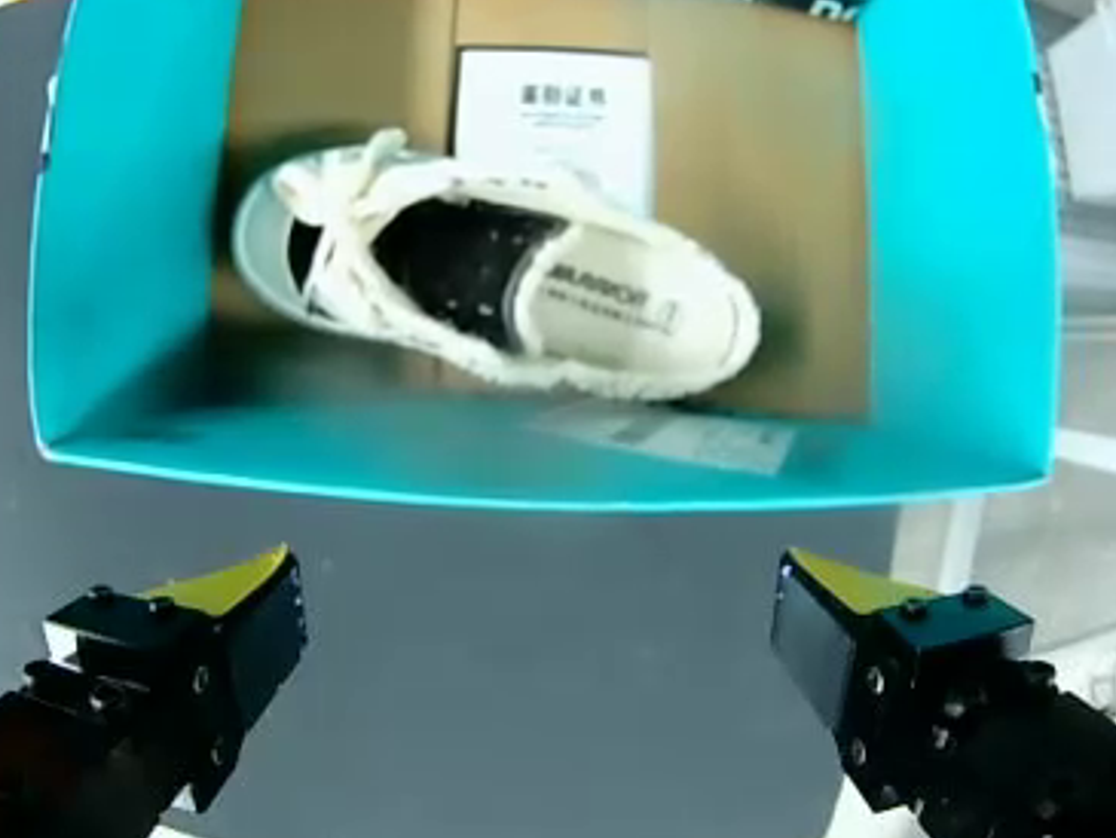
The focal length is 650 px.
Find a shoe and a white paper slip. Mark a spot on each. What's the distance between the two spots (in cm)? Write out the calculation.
Shoe: at (524, 282), depth ~ 26.0 cm
White paper slip: at (573, 108), depth ~ 34.4 cm
Gap across the image ~ 10.8 cm
Depth gap = 34.4 - 26.0 = 8.4 cm
Distance = sqrt(gap across the image**2 + depth gap**2) = sqrt(10.8**2 + 8.4**2) = 13.7 cm
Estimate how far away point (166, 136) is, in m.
0.27
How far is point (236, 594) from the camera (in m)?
0.09
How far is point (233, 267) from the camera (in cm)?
33.8
